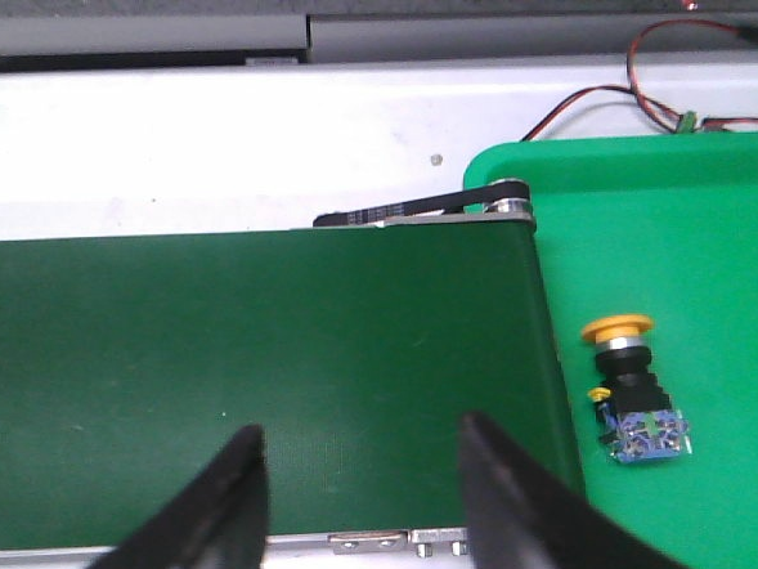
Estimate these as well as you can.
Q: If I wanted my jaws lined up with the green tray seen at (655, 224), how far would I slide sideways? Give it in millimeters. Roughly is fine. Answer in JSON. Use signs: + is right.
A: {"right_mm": 186}
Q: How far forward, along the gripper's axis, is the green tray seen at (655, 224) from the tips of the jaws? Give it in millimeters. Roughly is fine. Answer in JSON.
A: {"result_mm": 299}
